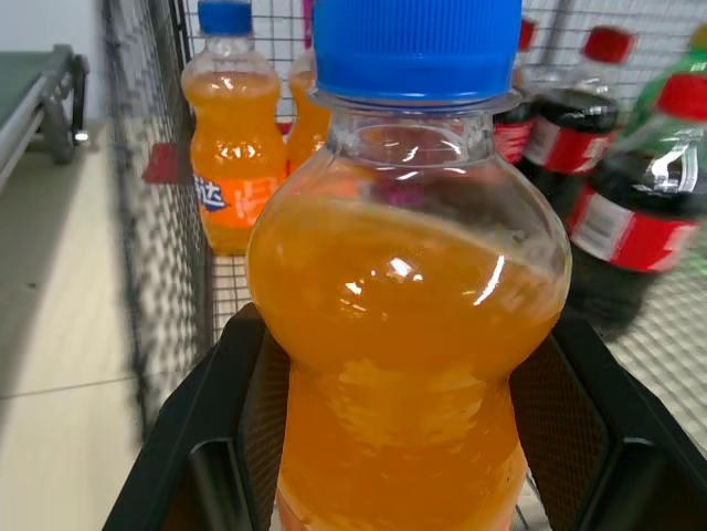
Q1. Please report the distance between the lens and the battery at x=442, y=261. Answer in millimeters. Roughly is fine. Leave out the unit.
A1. Battery not found

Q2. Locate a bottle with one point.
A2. x=409, y=332

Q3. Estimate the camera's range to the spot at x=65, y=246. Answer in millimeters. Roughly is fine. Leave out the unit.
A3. 330

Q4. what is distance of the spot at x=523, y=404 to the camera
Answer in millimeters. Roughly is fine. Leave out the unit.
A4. 81

